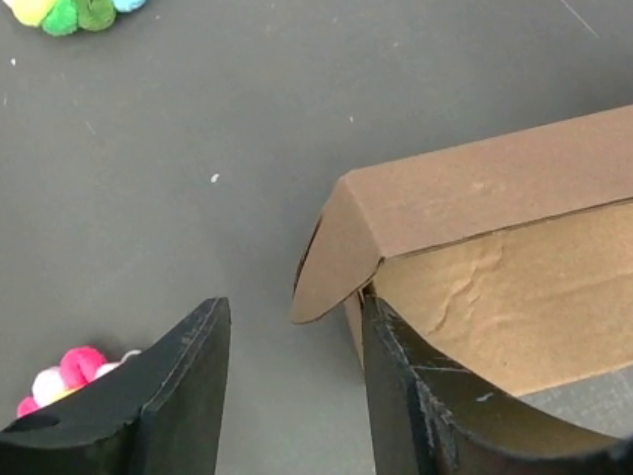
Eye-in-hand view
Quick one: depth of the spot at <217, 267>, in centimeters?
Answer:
24.4 centimeters
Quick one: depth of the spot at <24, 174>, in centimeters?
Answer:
24.9 centimeters
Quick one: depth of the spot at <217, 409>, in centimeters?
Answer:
12.6 centimeters
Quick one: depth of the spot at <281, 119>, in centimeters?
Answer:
25.2 centimeters
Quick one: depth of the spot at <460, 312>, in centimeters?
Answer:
15.6 centimeters
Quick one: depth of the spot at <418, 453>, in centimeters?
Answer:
7.9 centimeters
